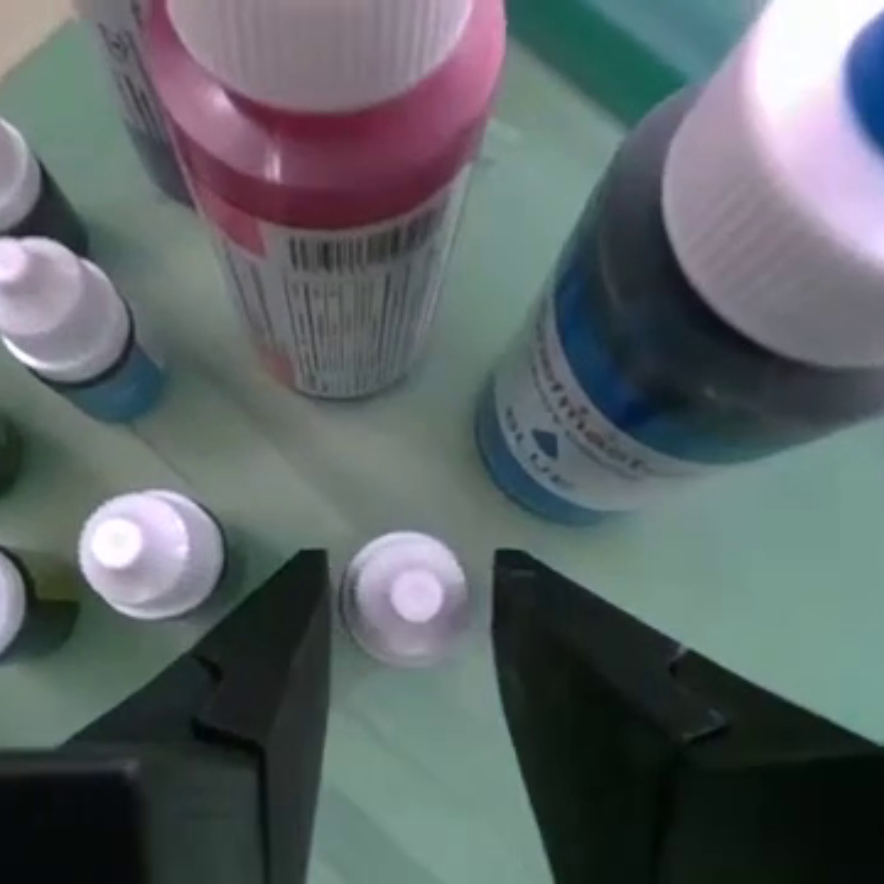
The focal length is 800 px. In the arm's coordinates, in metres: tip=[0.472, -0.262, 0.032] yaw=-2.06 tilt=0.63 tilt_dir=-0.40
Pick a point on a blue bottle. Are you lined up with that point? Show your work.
Blue bottle: at (745, 271)
Where the gripper would land if it went straight down: (419, 581)
Error right in the image ~ 0.024 m
Error up in the image ~ 0.017 m
Image right, in the arm's axes = (cos(yaw), sin(yaw)) = (cos(-2.06), sin(-2.06)) = (-0.470, -0.883)
Image up, in the arm's axes = (-sin(yaw), cos(yaw)) = (0.883, -0.470)
Move = error right * image right + error up * image up = 0.024 * (-0.470, -0.883) + 0.017 * (0.883, -0.470) = (0.004, -0.029) m
Target = tip + move = (0.472, -0.262) + (0.004, -0.029) = (0.476, -0.291) m
Length of the move = sqrt(0.004**2 + (-0.029)**2) = 0.029 m
Lined up (within 0.02 m)? 0.029 >= 0.02, so no
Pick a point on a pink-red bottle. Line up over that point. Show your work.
Pink-red bottle: at (327, 170)
Where the gripper would land if it went straight down: (419, 581)
Error right in the image ~ -0.009 m
Error up in the image ~ 0.032 m
Image right, in the arm's axes = (cos(yaw), sin(yaw)) = (cos(-2.06), sin(-2.06)) = (-0.470, -0.883)
Image up, in the arm's axes = (-sin(yaw), cos(yaw)) = (0.883, -0.470)
Move = error right * image right + error up * image up = -0.009 * (-0.470, -0.883) + 0.032 * (0.883, -0.470) = (0.032, -0.007) m
Target = tip + move = (0.472, -0.262) + (0.032, -0.007) = (0.504, -0.269) m
Length of the move = sqrt(0.032**2 + (-0.007)**2) = 0.033 m
Lined up before moving (within 0.02 m)? 0.033 >= 0.02, so no
